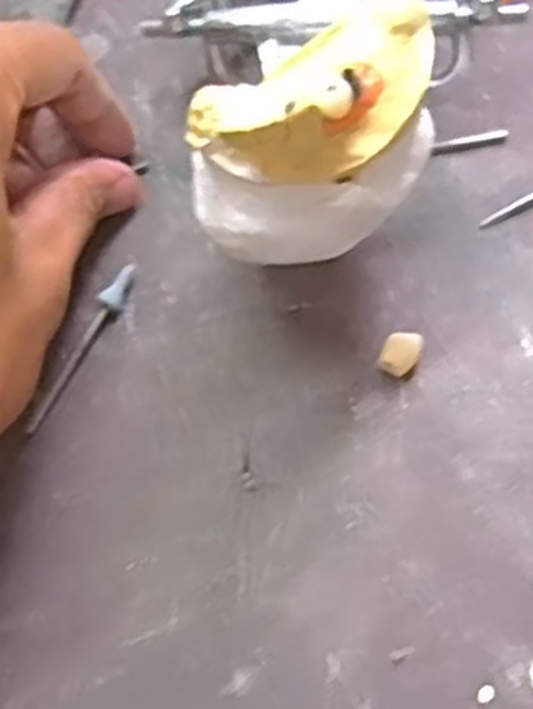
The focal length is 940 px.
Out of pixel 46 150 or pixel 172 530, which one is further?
pixel 46 150

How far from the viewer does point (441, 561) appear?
223 mm

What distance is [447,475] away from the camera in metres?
0.230

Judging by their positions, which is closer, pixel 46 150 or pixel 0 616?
pixel 0 616

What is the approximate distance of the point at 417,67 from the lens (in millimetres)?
196

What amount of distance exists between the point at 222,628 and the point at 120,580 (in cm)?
2.7

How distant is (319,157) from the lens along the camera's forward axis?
0.636 feet

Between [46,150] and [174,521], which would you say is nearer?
[174,521]

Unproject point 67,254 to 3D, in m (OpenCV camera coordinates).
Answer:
(-0.046, -0.024, 0.228)

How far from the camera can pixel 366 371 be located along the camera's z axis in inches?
9.51

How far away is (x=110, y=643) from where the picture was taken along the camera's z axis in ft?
0.744

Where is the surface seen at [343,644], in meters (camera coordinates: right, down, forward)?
(0.018, 0.067, 0.219)

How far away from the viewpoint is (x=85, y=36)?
0.951 ft

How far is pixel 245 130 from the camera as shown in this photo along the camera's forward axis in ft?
0.588

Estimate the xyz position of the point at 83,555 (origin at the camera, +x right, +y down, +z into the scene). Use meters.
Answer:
(-0.043, 0.048, 0.234)

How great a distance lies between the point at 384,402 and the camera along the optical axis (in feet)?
0.782

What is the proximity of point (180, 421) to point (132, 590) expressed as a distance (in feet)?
0.138

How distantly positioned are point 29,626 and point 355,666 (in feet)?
0.250

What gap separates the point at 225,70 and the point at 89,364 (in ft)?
0.296

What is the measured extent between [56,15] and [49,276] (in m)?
0.110

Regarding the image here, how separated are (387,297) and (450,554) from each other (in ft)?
0.226
